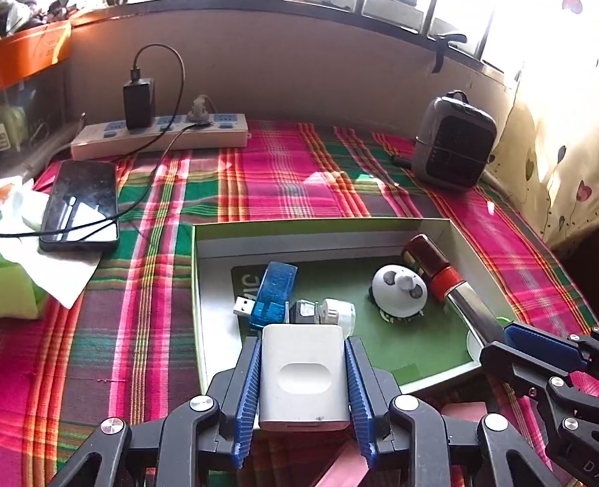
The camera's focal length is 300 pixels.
Input: Find the distance between the black smartphone seen at (80, 204) and the camera. Measure in mm.
Output: 229 mm
Input: How far is the white power strip seen at (190, 138) from where the picture was taken? Measure in mm.
Output: 363 mm
Input: Tell me the distance from the viewpoint to the spot at (483, 308). Measure in mm.
Output: 147 mm
Input: dist the white power strip seen at (190, 138) to the small grey heater seen at (454, 150)? Measure in mm.
Output: 358 mm
